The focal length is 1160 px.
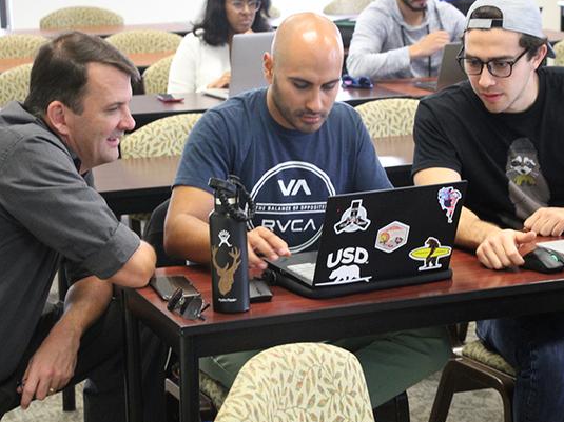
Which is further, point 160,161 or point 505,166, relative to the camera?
point 160,161

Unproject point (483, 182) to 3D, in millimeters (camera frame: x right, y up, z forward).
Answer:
(475, 67, 2723)

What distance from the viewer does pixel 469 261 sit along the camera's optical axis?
2.40 meters

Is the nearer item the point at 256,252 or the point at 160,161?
the point at 256,252

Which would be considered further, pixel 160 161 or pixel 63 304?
pixel 160 161

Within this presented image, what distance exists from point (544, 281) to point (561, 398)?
28cm

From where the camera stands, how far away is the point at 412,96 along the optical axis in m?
4.43

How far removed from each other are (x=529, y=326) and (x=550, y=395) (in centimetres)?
16

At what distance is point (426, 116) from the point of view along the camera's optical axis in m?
2.75

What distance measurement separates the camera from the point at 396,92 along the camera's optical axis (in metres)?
4.55

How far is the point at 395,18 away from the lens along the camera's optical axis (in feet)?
16.2

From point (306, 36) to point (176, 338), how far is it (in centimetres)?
79

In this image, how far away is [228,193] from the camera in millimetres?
2037

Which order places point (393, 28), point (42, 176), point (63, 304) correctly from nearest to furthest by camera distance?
point (42, 176), point (63, 304), point (393, 28)

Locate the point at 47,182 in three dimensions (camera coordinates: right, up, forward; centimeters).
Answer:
(-43, 5, 215)

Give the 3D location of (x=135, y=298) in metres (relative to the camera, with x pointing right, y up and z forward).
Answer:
(-0.28, -0.17, 2.25)

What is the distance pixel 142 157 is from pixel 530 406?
1523 mm

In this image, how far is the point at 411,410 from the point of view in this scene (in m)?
3.26

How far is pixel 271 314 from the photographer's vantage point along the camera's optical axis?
206cm

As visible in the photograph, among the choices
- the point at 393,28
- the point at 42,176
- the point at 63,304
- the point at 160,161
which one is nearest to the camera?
the point at 42,176

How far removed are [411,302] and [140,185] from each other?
1155 millimetres

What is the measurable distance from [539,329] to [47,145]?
107 centimetres

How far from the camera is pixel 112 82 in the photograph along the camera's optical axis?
2.32 metres
